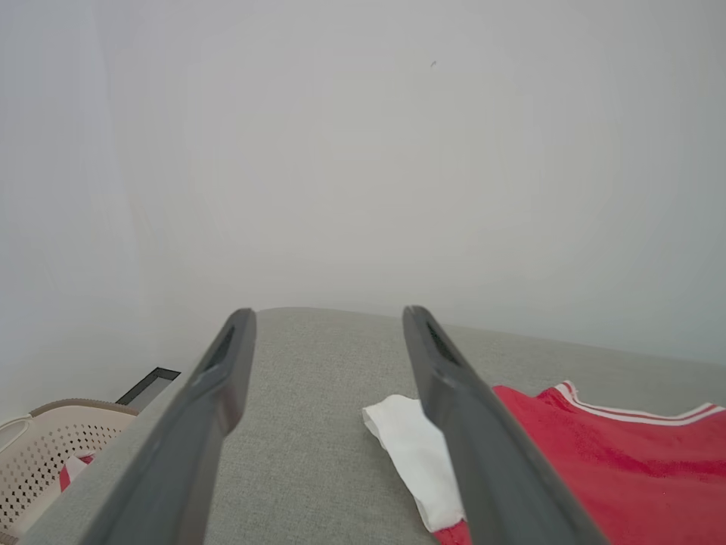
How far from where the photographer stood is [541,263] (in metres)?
0.595

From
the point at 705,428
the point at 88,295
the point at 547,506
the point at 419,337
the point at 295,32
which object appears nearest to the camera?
the point at 547,506

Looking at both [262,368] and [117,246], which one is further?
[117,246]

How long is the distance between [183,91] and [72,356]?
49.1cm

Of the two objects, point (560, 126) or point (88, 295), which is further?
point (88, 295)

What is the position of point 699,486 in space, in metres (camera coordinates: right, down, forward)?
(0.234, 0.149, 0.266)

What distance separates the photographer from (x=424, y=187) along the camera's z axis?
0.572 m

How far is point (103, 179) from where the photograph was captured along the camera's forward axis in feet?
1.993

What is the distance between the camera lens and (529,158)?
53.5 centimetres

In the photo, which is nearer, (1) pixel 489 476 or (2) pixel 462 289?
(1) pixel 489 476

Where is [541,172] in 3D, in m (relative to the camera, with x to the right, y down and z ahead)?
(0.251, -0.141, 0.541)

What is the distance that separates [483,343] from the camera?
1.426 feet

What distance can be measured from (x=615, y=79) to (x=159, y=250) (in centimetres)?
77.8

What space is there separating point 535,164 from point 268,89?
1.332ft

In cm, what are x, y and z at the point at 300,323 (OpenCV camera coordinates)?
(-8.2, 6.6, 48.2)

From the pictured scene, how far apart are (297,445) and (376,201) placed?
0.391 metres

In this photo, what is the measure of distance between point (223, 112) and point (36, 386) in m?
0.535

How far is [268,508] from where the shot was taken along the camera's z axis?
0.848 ft

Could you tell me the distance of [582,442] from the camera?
30.5 cm

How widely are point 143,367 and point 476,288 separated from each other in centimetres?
70.8

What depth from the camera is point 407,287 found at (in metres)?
0.645

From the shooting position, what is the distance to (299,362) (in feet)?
1.329

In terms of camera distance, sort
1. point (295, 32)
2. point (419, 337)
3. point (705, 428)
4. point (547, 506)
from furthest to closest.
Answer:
1. point (295, 32)
2. point (705, 428)
3. point (419, 337)
4. point (547, 506)
